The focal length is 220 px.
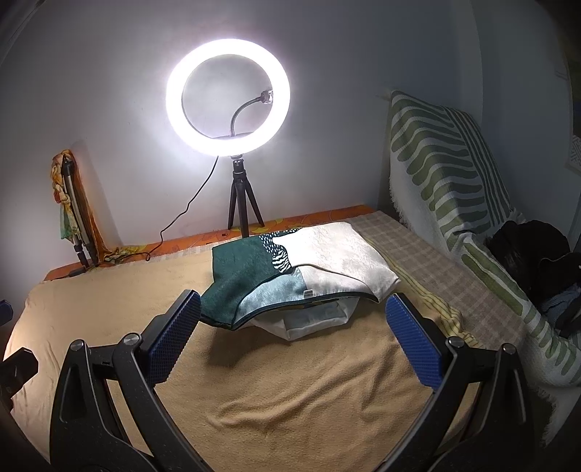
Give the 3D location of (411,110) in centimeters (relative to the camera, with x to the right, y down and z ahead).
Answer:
(37.8, -36.4, 54.3)

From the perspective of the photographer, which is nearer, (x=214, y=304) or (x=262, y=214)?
(x=214, y=304)

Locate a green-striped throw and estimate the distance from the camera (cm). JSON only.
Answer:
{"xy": [450, 174], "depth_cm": 52.6}

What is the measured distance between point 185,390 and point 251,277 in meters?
0.21

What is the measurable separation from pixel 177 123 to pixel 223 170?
0.756 ft

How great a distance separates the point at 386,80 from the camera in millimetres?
564

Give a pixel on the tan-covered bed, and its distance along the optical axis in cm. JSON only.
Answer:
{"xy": [291, 392], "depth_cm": 21.8}

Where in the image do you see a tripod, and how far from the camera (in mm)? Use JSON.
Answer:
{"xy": [241, 192], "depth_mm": 518}

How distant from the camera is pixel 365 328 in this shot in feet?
0.95

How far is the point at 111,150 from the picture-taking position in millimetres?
436

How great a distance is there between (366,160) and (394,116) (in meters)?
0.18

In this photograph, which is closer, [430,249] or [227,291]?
[227,291]

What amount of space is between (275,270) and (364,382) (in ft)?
0.73

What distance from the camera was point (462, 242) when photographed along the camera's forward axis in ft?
1.44

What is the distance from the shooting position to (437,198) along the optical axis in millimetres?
527

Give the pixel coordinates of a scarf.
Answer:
(73, 211)

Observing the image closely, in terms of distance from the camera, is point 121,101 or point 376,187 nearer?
point 121,101

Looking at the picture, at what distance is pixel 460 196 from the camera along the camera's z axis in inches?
20.53

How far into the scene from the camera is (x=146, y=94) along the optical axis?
1.317ft

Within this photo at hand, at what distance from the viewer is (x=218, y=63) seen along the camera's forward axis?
0.38 meters

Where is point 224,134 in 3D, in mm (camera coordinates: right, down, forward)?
(-154, -223, 483)
